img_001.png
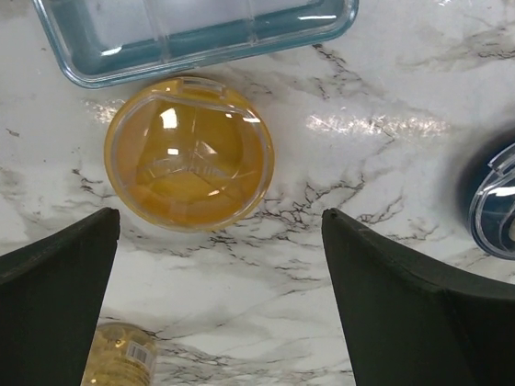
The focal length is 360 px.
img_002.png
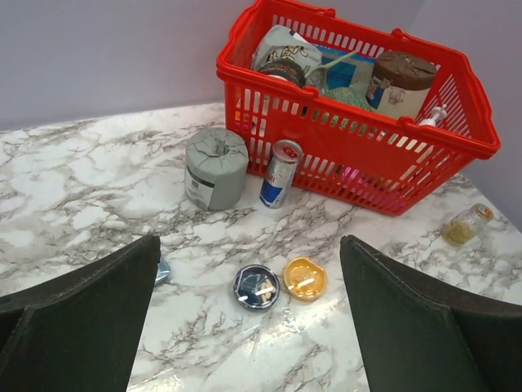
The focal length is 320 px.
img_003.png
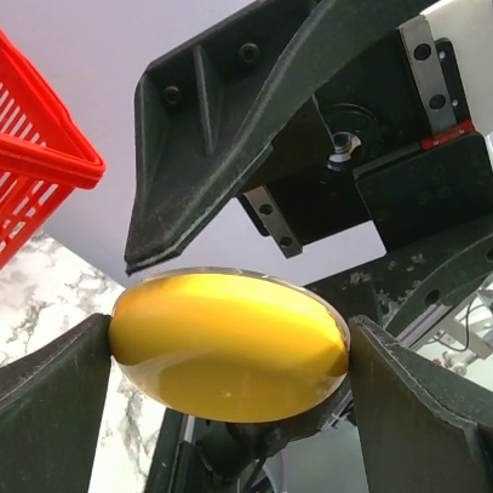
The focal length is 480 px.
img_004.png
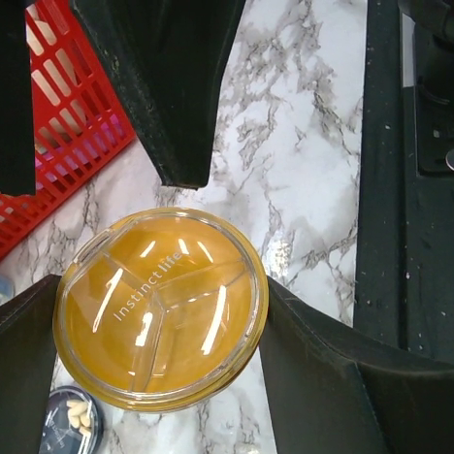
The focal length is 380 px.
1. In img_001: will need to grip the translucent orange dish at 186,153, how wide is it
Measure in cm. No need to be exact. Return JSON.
{"answer_cm": 7}
